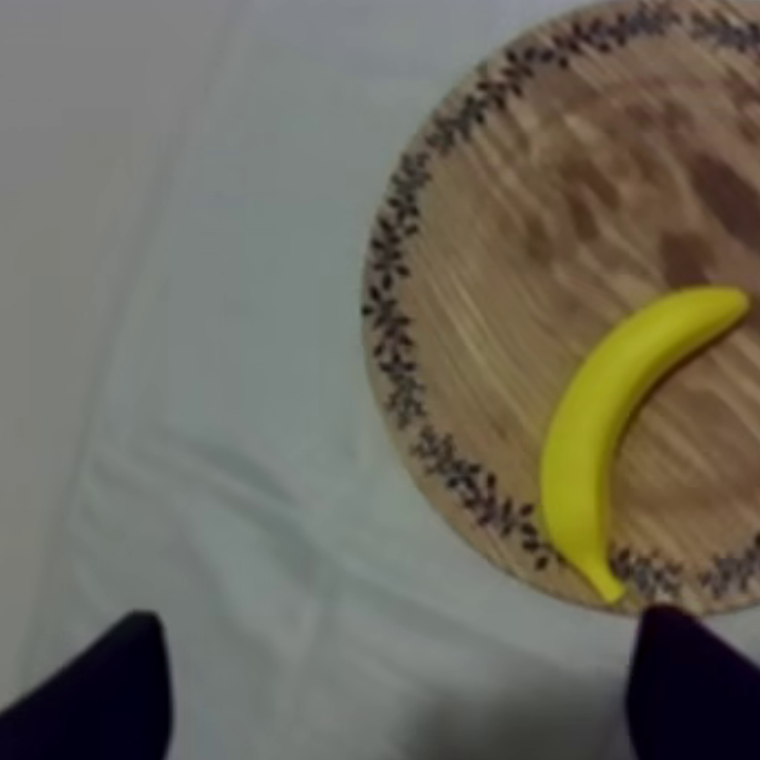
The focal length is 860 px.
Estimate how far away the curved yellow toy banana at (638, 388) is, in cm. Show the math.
Physical span ≈ 14.2 cm
Endpoints: (565, 560), (680, 291)
Apparent span = √((680 − 565)² + (560 − 291)²) = 293 px
Depth = focal length × physical span ÷ apparent span = 860 × 14.2 ÷ 293 = 41.7 cm
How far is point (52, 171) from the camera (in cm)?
53.0
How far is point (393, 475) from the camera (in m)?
0.48
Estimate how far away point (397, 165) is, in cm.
49.6
